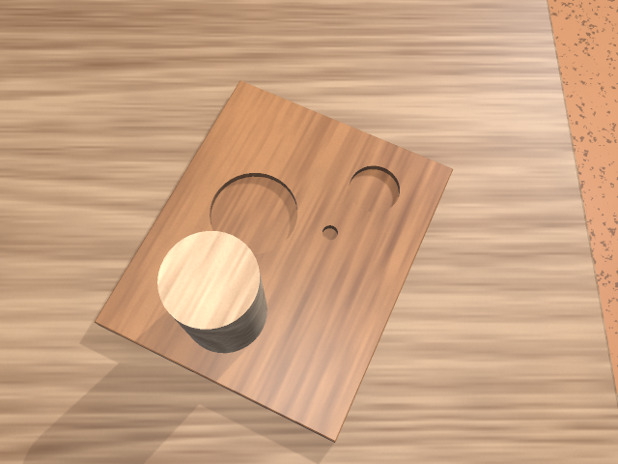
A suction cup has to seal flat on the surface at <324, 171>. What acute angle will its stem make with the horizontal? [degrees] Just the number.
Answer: 90
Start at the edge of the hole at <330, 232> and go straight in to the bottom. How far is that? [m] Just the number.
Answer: 0.004
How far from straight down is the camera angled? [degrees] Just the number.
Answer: 20
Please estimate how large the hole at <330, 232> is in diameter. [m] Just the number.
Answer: 0.007
